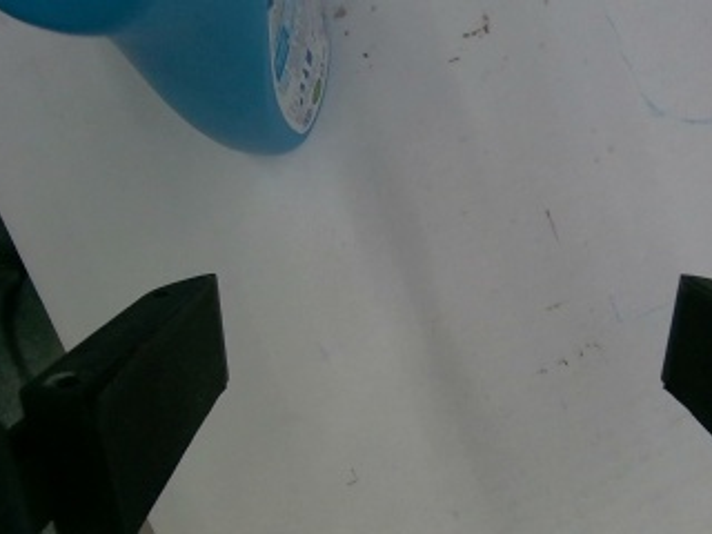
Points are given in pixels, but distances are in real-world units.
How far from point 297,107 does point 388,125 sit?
0.052 meters

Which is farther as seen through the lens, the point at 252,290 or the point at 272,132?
the point at 252,290

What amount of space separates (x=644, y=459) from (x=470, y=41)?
0.220 meters

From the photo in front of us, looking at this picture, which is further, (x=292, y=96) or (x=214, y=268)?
(x=214, y=268)

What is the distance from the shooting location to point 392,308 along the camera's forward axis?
0.231 m

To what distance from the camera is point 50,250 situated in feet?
0.789

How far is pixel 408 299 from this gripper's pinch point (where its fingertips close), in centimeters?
12.0

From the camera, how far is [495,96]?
0.222 m

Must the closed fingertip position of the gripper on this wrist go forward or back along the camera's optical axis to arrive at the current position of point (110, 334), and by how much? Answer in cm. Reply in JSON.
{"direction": "back", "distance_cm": 3.4}

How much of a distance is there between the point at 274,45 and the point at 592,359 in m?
0.195

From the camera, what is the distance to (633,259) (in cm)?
22.2

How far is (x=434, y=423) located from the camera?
23.3 centimetres

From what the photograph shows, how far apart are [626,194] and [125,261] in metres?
0.240

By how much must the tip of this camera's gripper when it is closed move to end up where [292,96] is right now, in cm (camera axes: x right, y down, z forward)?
(-4.2, -6.9, 6.8)

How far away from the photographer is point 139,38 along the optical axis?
11.1cm

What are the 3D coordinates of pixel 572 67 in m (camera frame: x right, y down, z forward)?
(0.102, -0.094, 0.219)

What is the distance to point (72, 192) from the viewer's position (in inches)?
9.39

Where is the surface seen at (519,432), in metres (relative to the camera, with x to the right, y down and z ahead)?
(0.080, 0.081, 0.230)

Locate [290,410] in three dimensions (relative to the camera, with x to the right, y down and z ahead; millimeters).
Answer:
(-31, 69, 237)

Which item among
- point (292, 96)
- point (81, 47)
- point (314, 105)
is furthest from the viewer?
point (81, 47)

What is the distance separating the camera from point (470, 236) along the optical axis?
0.226m

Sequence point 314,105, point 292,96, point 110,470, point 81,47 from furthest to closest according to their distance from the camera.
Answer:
point 81,47, point 314,105, point 292,96, point 110,470

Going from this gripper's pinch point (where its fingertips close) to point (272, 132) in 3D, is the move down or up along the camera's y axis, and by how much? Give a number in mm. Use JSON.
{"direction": "up", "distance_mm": 57}

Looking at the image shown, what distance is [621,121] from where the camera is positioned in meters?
0.218

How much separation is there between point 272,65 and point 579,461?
223 millimetres

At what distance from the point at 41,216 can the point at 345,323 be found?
0.152m

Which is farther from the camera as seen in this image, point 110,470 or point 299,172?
point 299,172
